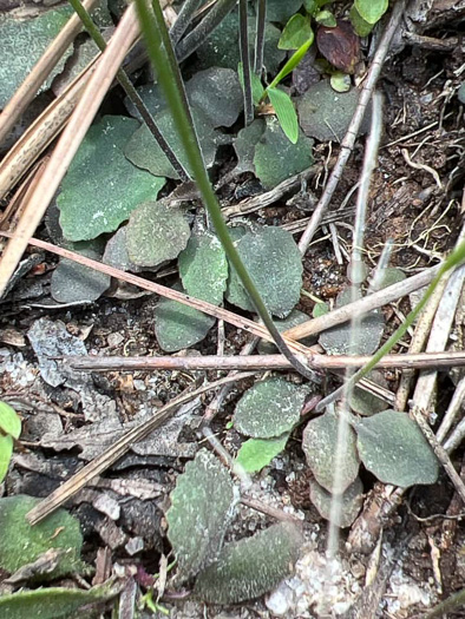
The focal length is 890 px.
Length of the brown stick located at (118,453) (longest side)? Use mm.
Around 52 millimeters
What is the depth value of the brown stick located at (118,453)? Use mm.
Around 179 millimeters
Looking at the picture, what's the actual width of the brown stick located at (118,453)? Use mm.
Around 3 millimeters
